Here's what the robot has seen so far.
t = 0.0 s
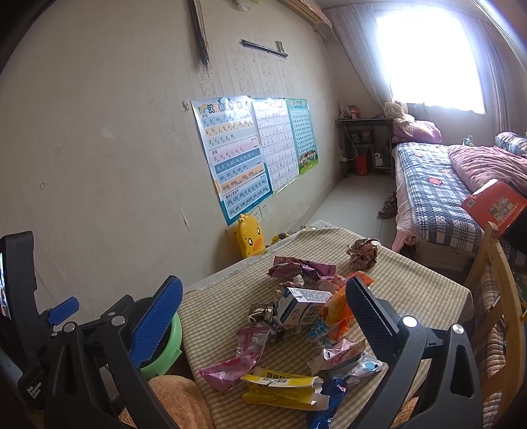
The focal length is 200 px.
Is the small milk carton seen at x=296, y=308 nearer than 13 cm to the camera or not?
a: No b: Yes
a
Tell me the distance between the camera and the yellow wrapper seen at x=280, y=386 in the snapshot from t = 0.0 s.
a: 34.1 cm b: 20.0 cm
b
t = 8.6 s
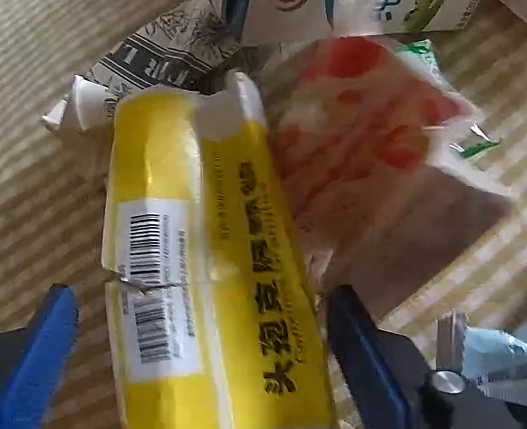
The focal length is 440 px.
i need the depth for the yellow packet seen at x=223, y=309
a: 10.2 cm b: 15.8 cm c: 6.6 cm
a
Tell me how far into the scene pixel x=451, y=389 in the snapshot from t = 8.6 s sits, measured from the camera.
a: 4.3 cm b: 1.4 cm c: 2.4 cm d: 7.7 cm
d
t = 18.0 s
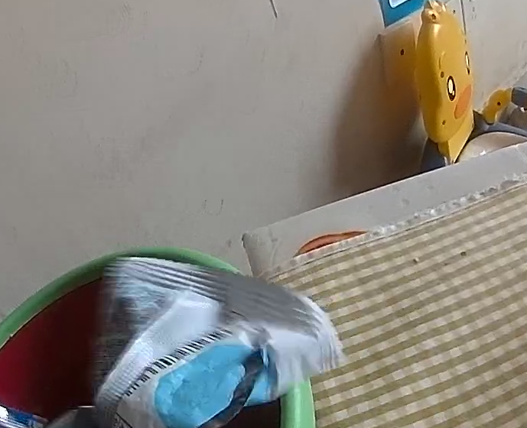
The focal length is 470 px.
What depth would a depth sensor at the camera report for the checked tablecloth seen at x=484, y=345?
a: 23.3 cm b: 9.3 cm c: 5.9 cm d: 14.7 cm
a
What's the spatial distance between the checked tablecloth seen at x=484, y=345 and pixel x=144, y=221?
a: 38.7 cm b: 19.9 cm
a
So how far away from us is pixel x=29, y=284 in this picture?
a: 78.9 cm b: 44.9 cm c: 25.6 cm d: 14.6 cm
b
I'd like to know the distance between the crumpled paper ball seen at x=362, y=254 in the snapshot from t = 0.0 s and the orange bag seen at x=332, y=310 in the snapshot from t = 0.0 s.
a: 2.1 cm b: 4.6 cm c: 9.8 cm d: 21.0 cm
d
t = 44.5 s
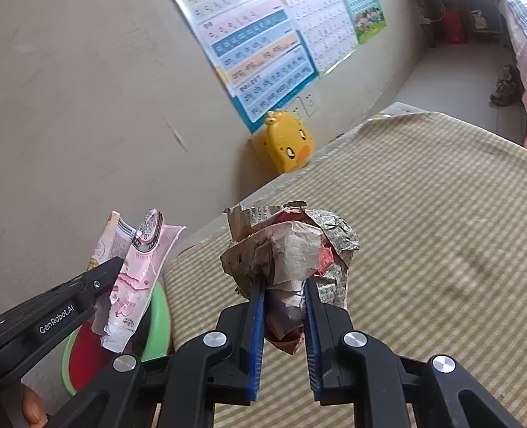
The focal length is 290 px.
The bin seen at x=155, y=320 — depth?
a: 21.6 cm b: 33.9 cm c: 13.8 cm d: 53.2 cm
b
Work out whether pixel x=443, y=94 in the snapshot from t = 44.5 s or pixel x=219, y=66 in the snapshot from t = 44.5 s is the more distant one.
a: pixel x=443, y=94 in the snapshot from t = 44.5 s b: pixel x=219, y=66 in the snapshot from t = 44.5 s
a
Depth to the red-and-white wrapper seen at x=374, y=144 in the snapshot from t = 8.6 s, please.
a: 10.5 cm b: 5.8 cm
a
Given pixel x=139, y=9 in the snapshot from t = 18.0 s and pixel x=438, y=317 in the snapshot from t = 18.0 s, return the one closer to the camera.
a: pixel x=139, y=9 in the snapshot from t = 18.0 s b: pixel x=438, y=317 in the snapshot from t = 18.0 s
b
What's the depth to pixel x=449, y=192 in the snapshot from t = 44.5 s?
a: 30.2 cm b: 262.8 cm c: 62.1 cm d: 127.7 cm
a
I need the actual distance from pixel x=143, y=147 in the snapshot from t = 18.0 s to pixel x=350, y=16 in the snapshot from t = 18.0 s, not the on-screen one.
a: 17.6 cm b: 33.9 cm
b
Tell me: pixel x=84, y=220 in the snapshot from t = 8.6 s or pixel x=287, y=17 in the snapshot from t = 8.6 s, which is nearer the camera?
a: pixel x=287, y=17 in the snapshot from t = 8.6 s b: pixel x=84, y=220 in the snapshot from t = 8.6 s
a
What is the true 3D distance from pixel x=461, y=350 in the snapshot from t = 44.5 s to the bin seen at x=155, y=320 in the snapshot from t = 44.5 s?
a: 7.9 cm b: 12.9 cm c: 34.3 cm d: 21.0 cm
c
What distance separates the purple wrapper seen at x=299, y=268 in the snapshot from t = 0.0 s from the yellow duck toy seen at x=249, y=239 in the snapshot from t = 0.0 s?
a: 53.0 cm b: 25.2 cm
a
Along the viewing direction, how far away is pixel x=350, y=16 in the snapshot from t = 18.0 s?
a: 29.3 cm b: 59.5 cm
b
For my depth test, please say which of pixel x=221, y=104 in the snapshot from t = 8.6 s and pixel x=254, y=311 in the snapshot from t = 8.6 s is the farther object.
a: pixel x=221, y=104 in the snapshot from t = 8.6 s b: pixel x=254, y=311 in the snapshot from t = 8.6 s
a
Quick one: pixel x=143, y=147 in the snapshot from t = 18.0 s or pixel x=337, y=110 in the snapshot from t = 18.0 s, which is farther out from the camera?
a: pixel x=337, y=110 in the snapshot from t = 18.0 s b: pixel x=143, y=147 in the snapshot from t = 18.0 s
a
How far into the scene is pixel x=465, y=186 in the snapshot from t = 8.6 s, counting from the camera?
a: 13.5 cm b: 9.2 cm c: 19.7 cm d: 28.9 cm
b
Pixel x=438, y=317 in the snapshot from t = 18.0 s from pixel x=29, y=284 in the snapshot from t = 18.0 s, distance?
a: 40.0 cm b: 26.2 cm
a
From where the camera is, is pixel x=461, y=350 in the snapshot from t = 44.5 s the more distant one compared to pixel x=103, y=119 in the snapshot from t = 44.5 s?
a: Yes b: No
b
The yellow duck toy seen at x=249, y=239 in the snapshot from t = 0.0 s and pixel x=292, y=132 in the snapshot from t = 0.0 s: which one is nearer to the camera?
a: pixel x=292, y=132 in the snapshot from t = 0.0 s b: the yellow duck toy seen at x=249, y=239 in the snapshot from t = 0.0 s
b
